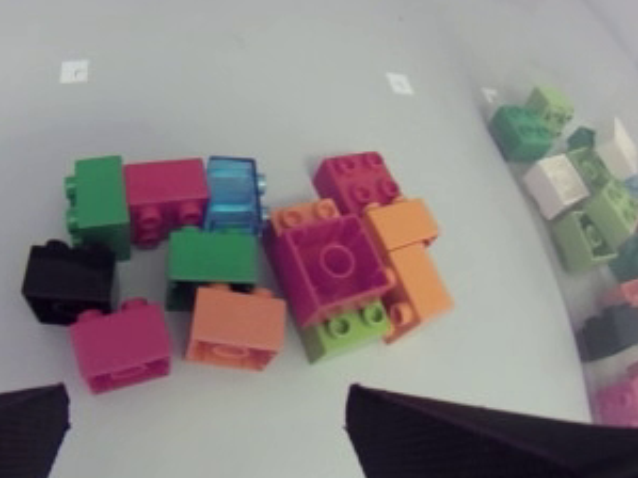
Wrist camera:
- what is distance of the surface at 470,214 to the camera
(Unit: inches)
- 10.5 inches.
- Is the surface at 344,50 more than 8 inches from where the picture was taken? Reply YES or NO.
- YES.
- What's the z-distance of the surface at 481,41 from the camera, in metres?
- 0.379 metres.
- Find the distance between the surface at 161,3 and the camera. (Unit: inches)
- 11.0 inches.
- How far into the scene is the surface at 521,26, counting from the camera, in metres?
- 0.432 metres.
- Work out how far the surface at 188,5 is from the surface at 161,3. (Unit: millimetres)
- 18 millimetres.
